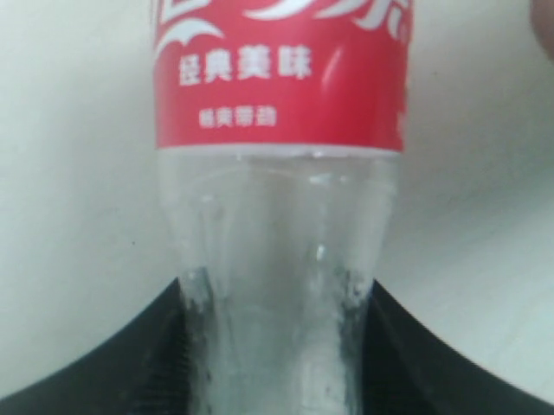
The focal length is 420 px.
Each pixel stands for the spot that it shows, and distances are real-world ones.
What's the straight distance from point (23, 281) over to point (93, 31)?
87 mm.
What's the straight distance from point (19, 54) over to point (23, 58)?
2 mm.
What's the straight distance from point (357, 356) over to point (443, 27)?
104 mm.
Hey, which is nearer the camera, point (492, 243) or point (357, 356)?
Point (357, 356).
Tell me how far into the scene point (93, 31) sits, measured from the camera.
142 mm.
